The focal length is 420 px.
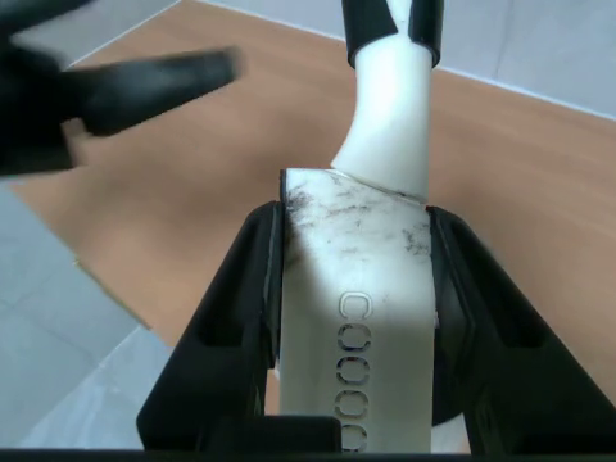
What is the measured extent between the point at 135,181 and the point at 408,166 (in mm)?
635

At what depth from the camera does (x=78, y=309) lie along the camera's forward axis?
113.7 cm

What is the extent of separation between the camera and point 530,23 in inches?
20.58

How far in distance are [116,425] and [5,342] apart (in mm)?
407

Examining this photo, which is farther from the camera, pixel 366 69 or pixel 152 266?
pixel 152 266

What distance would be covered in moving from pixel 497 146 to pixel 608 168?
0.463ft

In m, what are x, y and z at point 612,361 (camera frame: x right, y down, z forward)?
(0.290, 0.124, 0.381)

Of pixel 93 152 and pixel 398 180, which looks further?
pixel 93 152

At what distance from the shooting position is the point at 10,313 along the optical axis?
100.6 cm

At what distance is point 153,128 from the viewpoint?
783 millimetres

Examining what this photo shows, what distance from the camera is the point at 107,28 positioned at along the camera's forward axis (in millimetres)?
918

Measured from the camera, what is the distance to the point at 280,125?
71.5cm

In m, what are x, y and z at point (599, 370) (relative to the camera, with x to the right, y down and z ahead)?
(0.275, 0.132, 0.378)

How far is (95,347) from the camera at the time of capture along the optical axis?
1.23 m

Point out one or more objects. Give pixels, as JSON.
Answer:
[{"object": "long white spoon", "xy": [365, 321]}]

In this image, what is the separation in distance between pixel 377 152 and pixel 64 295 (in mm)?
1158

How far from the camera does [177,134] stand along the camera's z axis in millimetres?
758

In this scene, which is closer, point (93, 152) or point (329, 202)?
point (329, 202)
